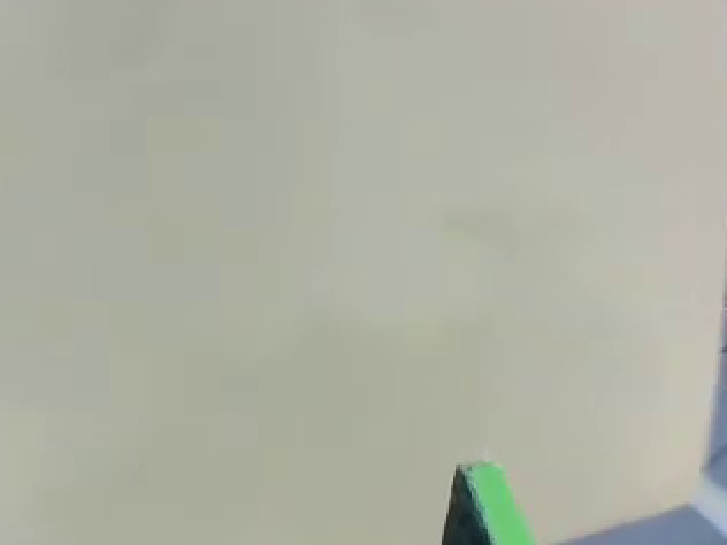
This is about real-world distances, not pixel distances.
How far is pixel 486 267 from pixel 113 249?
0.701 feet

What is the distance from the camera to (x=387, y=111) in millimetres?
446

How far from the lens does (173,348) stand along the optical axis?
444 millimetres

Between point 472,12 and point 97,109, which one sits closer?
point 97,109

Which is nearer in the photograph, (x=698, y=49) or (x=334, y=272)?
(x=334, y=272)

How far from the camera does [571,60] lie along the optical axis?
1.549 ft

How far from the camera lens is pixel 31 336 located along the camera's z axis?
418 mm

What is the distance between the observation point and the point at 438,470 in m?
0.51

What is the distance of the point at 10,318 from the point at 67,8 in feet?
0.55

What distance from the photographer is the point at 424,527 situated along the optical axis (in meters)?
0.52

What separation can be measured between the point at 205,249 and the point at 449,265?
14.1 cm

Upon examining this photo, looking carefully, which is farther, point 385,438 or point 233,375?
point 385,438

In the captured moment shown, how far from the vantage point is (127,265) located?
16.72 inches

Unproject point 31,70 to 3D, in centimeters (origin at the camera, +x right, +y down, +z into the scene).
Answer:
(-16.4, -10.3, 38.4)

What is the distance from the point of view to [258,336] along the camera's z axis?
457mm

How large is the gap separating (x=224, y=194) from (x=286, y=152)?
40 millimetres

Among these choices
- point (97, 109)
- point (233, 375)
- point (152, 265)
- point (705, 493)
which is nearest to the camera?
point (97, 109)

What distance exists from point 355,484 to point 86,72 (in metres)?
0.29

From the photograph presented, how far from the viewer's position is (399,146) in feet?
1.49

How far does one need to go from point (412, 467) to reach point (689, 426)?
216 millimetres

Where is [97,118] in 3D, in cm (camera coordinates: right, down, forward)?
(-13.3, -7.9, 40.1)

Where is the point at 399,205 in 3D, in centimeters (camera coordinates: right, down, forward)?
(2.0, -3.7, 46.2)

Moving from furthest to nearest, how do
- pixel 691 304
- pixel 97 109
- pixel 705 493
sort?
pixel 705 493 → pixel 691 304 → pixel 97 109
